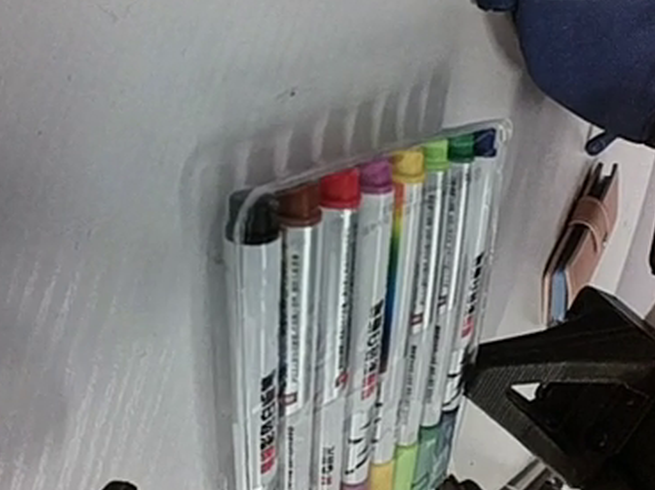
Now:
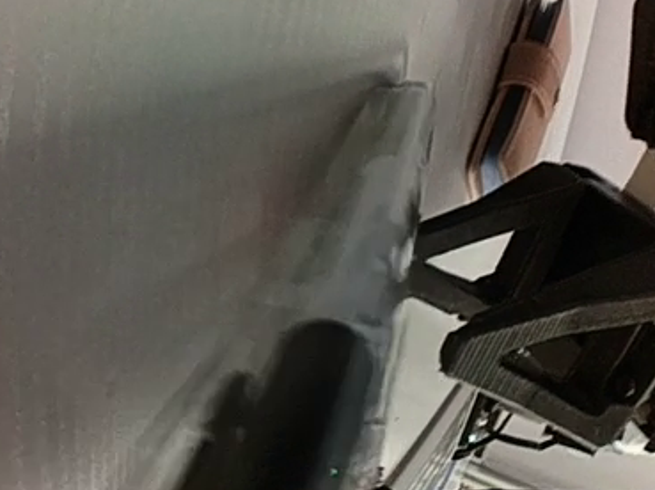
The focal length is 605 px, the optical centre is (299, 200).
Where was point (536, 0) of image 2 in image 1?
[597, 172]
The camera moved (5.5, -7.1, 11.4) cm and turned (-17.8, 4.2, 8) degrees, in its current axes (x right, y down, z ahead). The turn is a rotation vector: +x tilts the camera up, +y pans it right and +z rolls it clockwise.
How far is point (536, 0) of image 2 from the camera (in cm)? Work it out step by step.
Same point in image 1: (597, 172)
Lens distortion: too large to triangulate
Depth by eye ≈ 25.1 cm
